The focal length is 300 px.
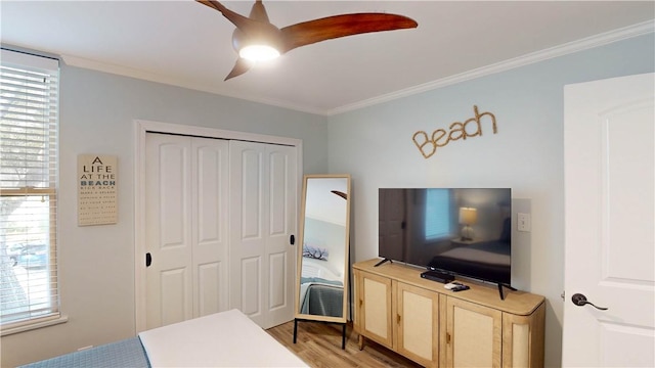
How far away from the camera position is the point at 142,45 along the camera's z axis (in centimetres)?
198

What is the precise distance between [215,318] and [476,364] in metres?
1.76

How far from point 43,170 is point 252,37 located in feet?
6.56

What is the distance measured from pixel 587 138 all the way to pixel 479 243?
93 centimetres

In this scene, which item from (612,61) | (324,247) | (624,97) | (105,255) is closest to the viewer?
(624,97)

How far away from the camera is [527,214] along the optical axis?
7.11 feet

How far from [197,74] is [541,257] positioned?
2.93m

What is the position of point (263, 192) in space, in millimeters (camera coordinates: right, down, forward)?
(-673, 91, 3205)

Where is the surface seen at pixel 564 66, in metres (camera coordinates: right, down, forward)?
(1.56, -0.77, 2.00)

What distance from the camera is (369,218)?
3.27 meters

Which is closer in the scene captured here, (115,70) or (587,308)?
(587,308)

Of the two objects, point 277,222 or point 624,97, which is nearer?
point 624,97

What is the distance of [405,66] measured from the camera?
2332 millimetres

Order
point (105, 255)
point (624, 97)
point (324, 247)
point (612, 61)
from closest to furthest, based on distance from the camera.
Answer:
point (624, 97), point (612, 61), point (105, 255), point (324, 247)

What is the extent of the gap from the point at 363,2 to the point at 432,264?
1927 millimetres

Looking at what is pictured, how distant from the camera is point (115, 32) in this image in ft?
5.90

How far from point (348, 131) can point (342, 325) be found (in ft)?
6.88

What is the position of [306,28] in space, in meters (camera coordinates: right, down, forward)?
(-0.08, -0.60, 1.18)

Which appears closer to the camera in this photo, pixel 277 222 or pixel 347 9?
pixel 347 9

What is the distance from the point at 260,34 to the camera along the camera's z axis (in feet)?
3.64

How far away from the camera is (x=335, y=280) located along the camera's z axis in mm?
3109

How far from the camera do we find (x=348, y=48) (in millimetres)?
2016

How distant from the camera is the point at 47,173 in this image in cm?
211
